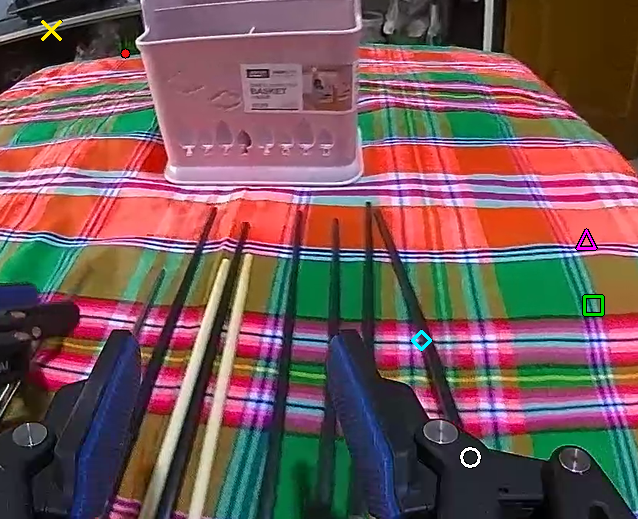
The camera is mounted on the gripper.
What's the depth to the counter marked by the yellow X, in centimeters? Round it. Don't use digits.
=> One hundred eleven centimetres
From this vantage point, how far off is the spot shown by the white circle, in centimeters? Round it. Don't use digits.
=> Eight centimetres
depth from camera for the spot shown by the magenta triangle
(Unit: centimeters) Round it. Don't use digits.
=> Twenty-seven centimetres
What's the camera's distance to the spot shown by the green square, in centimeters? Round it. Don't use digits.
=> Twenty-three centimetres
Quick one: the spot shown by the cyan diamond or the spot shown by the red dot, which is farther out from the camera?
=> The spot shown by the red dot
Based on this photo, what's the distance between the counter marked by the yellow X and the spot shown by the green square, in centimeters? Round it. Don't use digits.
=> One hundred forty-six centimetres
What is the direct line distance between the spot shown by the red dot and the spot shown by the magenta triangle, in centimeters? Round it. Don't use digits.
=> One hundred thirty-seven centimetres
